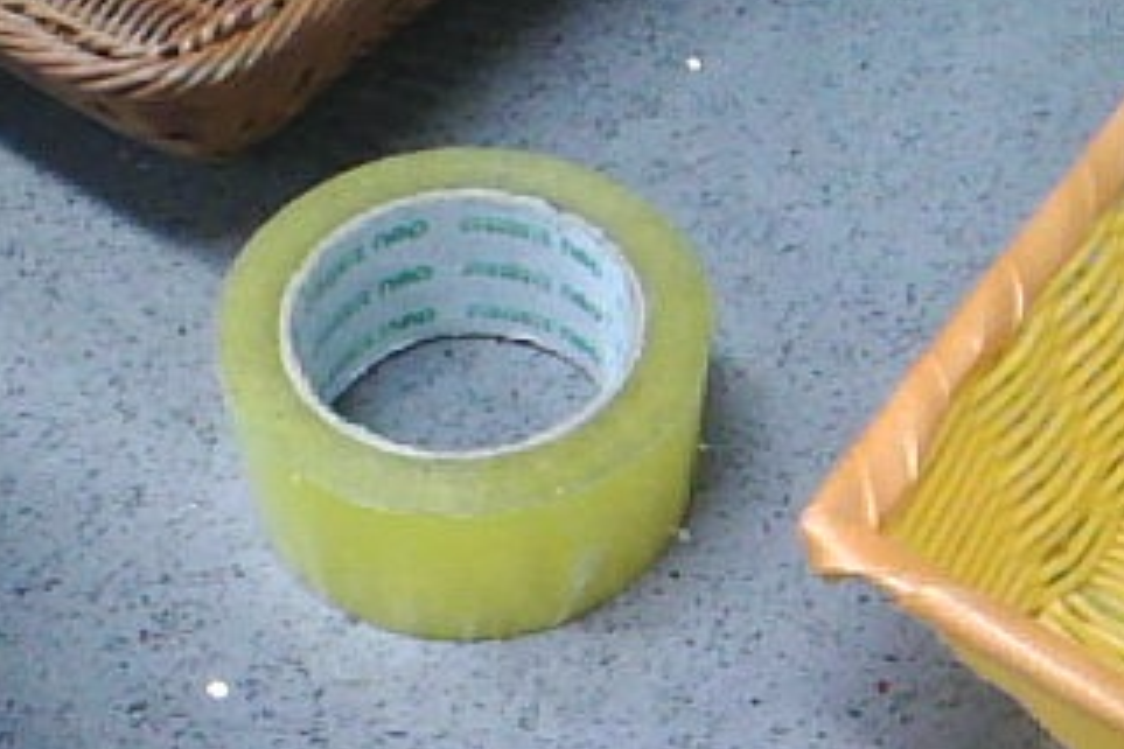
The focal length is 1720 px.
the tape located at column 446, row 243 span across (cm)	10.1
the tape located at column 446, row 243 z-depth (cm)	41.6
